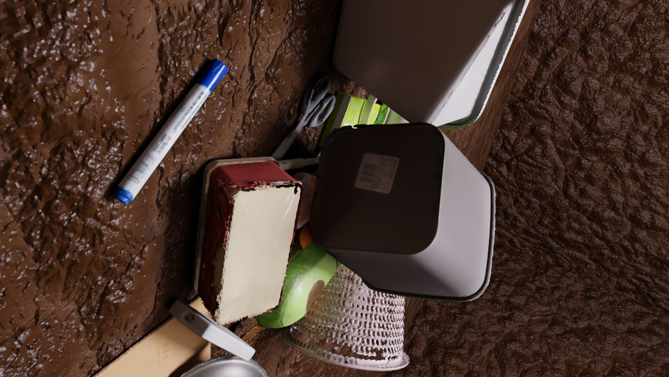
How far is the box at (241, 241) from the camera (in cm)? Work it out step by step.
Opposite edges: (254, 157), (236, 321)
Real size across the line of sight ≈ 17.5 cm
Size in the image = √((254 - 236)² + (321 - 157)²) = 165 px
Focal length ≈ 480 px
Depth = focal length · real size / size in the image = 480 · 17.5 / 165 = 50.9 cm
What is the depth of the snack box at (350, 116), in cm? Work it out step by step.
Opposite edges: (341, 92), (320, 148)
Real size across the line of sight ≈ 9.3 cm
Size in the image = √((341 - 320)² + (148 - 92)²) = 60 px
Depth = focal length · real size / size in the image = 480 · 9.3 / 60 = 74.4 cm
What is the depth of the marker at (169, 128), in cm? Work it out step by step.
Opposite edges: (222, 63), (119, 200)
Real size across the line of sight ≈ 14.4 cm
Size in the image = √((222 - 119)² + (200 - 63)²) = 171 px
Depth = focal length · real size / size in the image = 480 · 14.4 / 171 = 40.4 cm
